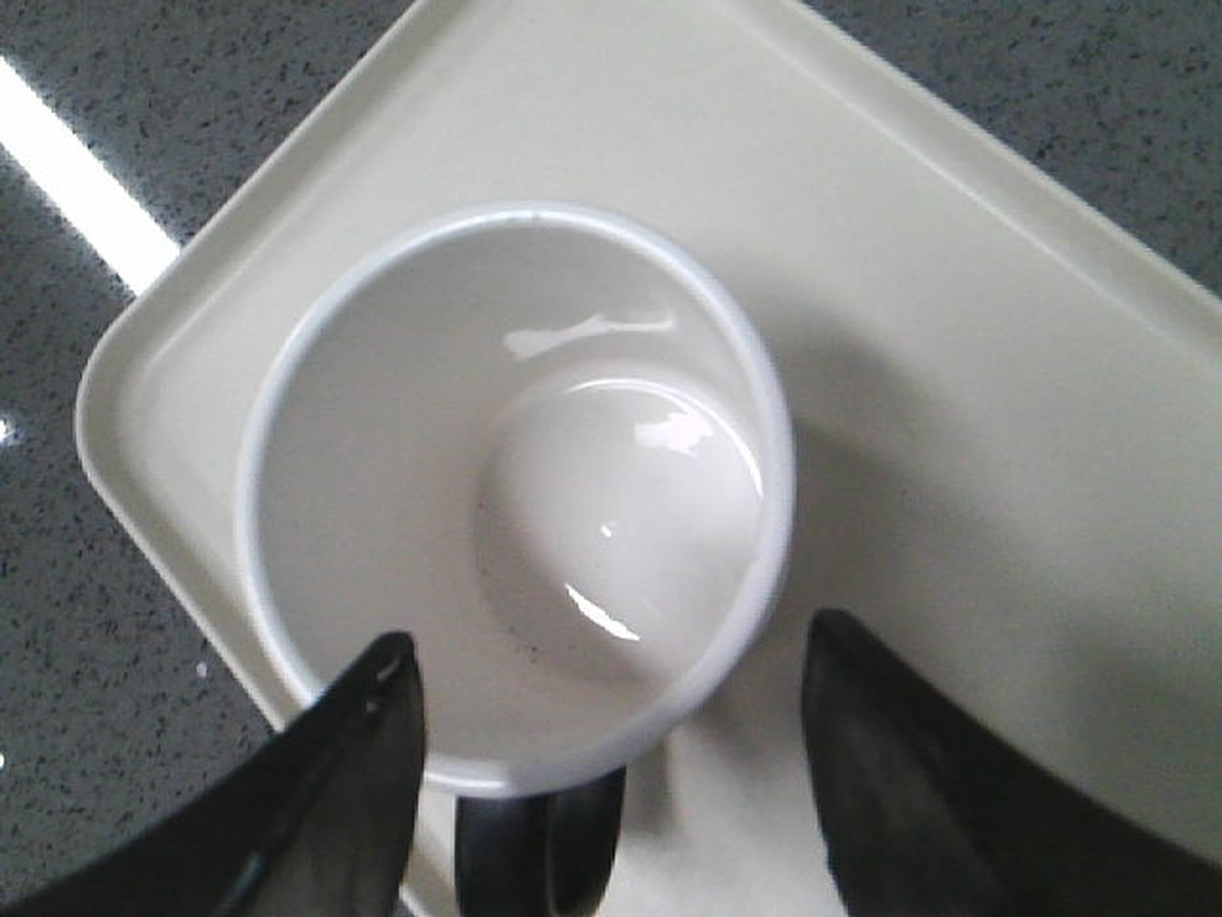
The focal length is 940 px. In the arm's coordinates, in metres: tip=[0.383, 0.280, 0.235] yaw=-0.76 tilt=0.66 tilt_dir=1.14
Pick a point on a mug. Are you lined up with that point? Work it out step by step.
Mug: at (520, 440)
Where the gripper would land, going straight down: (667, 692)
Offset right in the picture ≈ -0.046 m
Offset up in the picture ≈ 0.058 m
Picture right, in the arm's axes = (cos(yaw), sin(yaw)) = (cos(-0.76), sin(-0.76)) = (0.725, -0.689)
Picture up, in the arm's axes = (-sin(yaw), cos(yaw)) = (0.689, 0.725)
Move = offset right · picture right + offset up · picture up = -0.046 · (0.725, -0.689) + 0.058 · (0.689, 0.725) = (0.007, 0.074) m
Goal = tip + move = (0.383, 0.280) + (0.007, 0.074) = (0.390, 0.354) m
Length of the move = √(0.007² + 0.074²) = 0.074 m
Lined up (within 0.02 m)? 0.074 ≥ 0.02, so no
